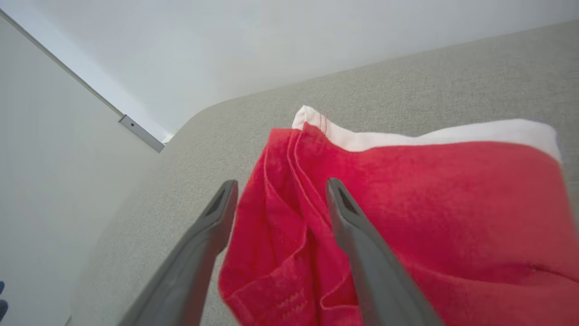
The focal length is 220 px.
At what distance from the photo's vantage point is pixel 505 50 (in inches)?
7.84

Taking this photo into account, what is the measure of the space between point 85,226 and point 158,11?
0.699 meters

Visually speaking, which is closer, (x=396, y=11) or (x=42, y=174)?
(x=396, y=11)

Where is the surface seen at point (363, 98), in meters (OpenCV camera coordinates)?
(0.089, -0.099, 0.265)

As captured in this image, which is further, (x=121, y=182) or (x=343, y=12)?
(x=121, y=182)

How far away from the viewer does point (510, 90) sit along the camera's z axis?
0.548 feet

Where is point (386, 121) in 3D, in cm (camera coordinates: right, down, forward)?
(9.6, -5.8, 21.7)

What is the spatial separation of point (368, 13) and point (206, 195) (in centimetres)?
40.8

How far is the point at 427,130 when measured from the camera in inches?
7.27

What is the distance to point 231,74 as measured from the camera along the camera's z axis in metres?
0.597

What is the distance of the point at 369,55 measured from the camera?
0.431 meters

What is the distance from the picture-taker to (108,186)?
811 mm

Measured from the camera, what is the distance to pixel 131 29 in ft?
1.985

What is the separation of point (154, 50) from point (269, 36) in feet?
1.278

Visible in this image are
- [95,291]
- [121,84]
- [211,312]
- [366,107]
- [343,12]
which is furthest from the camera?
[121,84]

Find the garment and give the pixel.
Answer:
[429,203]

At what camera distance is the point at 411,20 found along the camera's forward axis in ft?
1.180

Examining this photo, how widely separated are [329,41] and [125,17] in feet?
1.872
